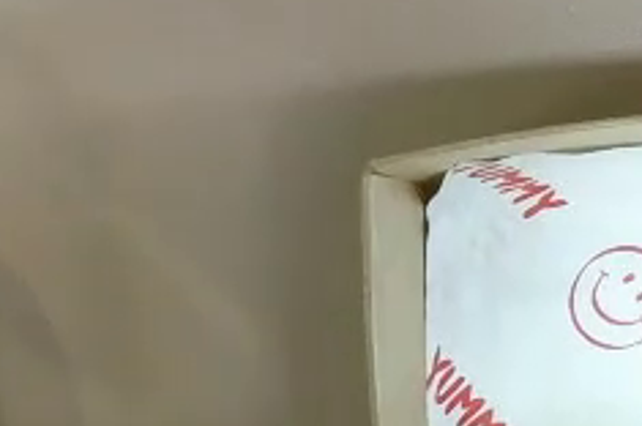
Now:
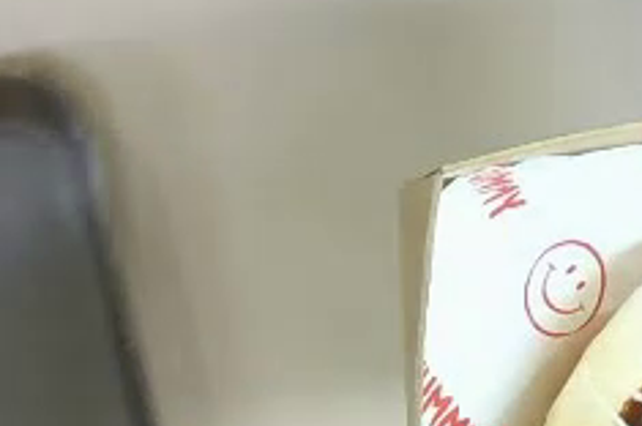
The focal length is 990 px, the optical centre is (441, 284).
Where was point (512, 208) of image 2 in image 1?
moved
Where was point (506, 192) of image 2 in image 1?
moved
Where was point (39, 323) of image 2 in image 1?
out of view
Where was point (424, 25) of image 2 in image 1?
out of view
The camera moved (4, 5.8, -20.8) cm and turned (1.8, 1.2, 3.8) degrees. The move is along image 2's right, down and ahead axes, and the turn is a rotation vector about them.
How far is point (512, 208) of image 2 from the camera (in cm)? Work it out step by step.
In image 1: it moved, so can't triangulate
Depth by eye ≈ 14.1 cm
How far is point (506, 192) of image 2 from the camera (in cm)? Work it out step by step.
In image 1: it moved, so can't triangulate
Depth by eye ≈ 14.1 cm
